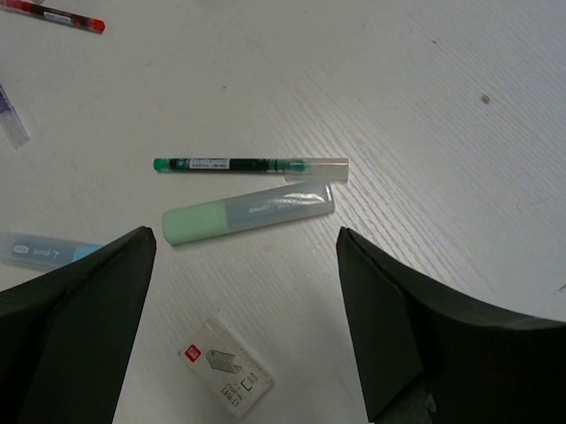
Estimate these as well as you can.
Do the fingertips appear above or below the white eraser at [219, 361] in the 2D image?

The fingertips appear above the white eraser at [219, 361] in the 2D image.

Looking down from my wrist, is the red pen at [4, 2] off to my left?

yes

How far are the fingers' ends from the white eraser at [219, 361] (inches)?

It's 5.2 inches.

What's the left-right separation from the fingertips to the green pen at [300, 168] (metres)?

I'd say 0.032 metres right.

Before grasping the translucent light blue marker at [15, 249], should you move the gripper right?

no

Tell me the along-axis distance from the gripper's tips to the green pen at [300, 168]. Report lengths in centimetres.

10.6 centimetres ahead.

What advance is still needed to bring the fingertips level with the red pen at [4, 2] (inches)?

11.2 inches along the approach axis.

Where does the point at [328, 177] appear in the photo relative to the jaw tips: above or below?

In the photo, the point at [328, 177] is above the jaw tips.

